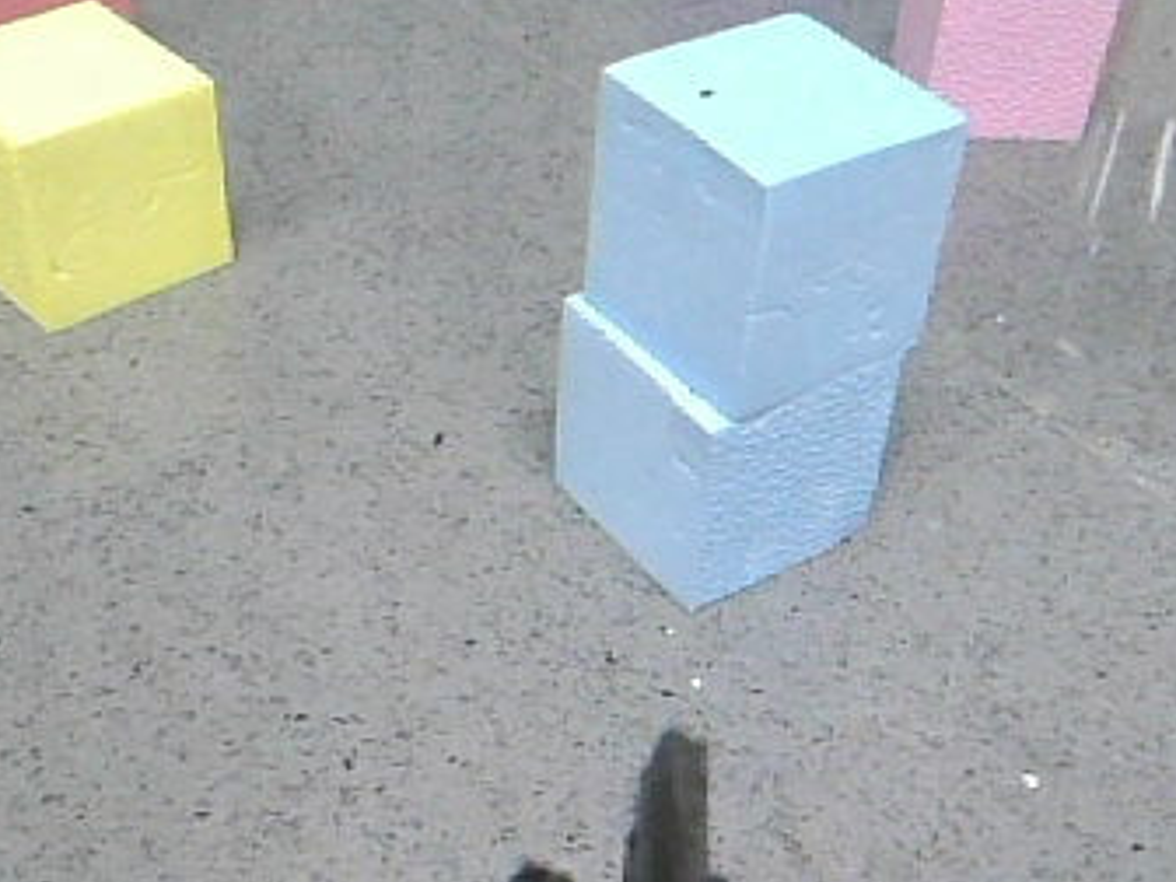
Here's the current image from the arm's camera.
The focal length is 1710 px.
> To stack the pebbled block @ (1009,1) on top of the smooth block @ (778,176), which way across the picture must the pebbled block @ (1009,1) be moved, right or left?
Left.
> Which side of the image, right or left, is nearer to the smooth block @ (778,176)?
Right.
